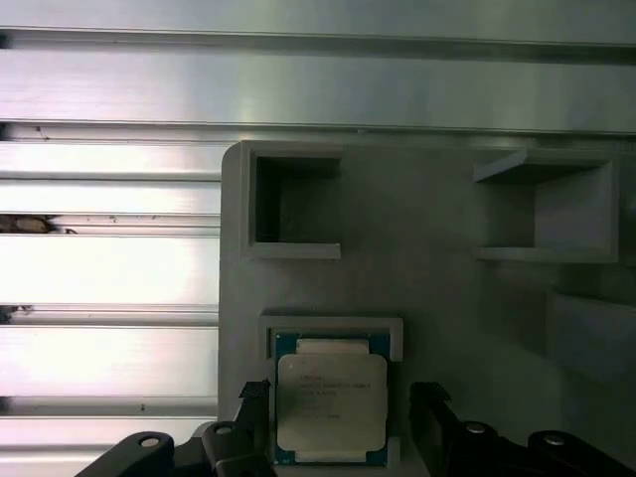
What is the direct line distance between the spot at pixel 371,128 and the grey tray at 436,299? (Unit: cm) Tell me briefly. The distance is about 8 cm.
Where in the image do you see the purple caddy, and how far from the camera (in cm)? There isn't a purple caddy in this view.
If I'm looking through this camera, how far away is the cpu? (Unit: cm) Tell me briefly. I'd say 15 cm.
